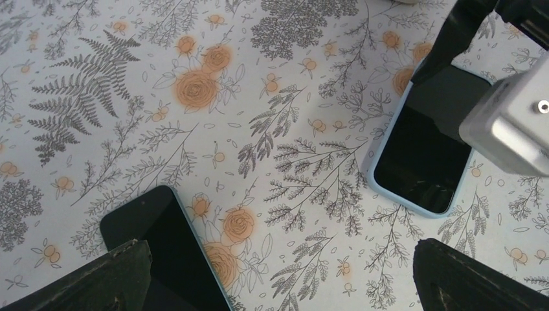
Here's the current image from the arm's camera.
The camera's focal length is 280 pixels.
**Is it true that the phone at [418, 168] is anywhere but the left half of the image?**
yes

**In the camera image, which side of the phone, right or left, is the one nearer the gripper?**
left

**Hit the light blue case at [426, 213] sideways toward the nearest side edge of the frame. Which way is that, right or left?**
right

